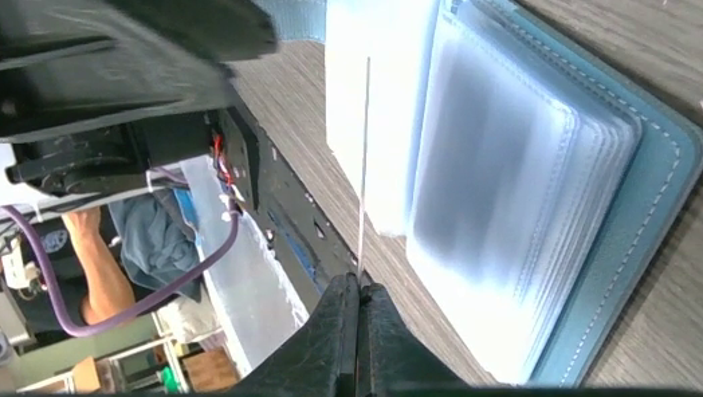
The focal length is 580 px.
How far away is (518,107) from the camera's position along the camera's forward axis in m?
0.132

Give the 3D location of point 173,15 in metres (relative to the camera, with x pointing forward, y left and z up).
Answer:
(0.194, 0.058, 0.060)

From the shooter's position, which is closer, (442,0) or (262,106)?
(442,0)

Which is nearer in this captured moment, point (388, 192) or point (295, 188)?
point (388, 192)

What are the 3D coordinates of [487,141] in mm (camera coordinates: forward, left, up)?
(146, -35, 14)

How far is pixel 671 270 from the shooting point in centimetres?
12.0

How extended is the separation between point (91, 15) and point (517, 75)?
0.115m

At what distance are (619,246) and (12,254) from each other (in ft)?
2.859

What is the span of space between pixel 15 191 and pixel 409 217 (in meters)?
0.338

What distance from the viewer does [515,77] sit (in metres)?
0.131

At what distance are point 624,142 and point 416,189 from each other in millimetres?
88

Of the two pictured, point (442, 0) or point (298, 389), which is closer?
point (298, 389)

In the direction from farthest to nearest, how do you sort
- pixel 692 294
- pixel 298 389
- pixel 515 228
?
pixel 515 228, pixel 692 294, pixel 298 389

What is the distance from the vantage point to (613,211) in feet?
0.396

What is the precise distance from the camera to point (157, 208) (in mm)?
947

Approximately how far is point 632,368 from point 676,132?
6.4cm

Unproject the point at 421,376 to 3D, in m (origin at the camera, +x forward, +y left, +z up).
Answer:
(0.082, -0.010, -0.026)

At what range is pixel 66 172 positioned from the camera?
415mm

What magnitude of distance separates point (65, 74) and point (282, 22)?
0.307 ft

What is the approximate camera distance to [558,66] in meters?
0.127

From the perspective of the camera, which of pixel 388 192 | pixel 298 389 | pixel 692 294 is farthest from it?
pixel 388 192

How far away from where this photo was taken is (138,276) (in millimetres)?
1062

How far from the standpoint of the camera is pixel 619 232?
0.399 feet
